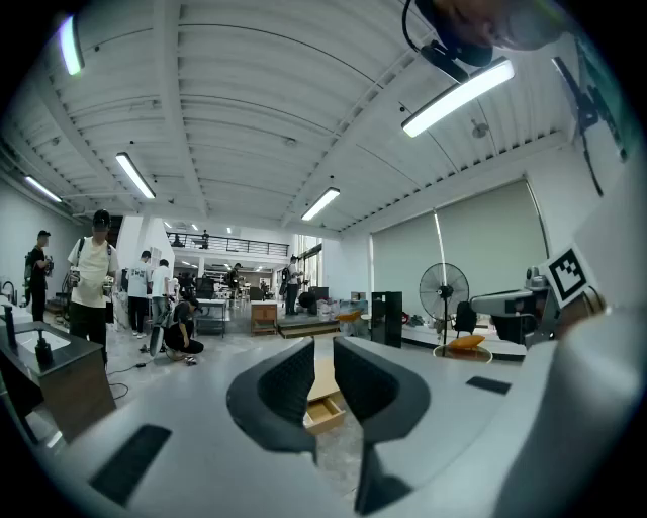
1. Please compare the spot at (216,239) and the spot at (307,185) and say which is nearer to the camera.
spot at (307,185)
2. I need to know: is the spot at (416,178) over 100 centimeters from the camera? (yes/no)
Yes.
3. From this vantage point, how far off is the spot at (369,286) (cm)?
378
